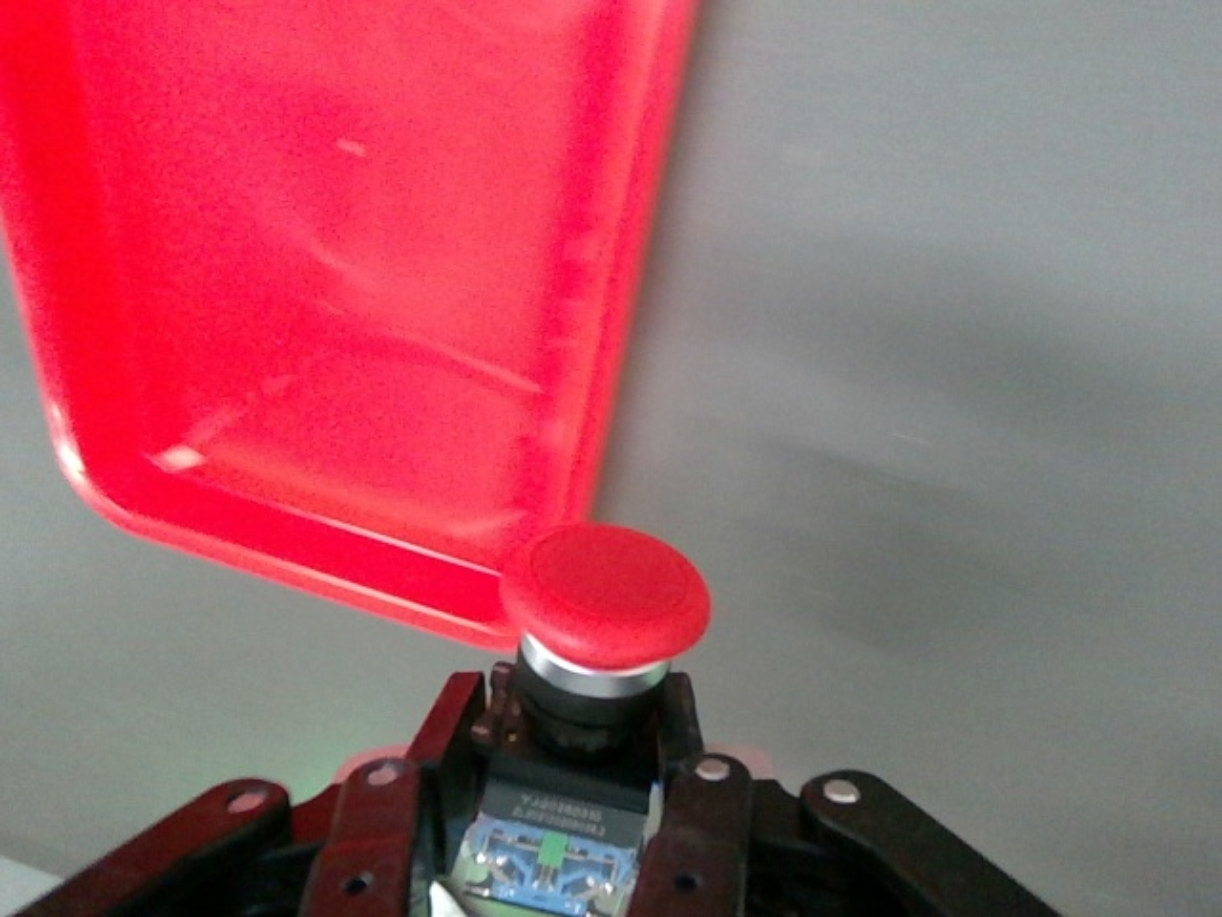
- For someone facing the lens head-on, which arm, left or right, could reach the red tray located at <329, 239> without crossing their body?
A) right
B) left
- A)
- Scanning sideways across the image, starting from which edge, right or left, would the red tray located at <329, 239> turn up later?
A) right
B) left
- A)
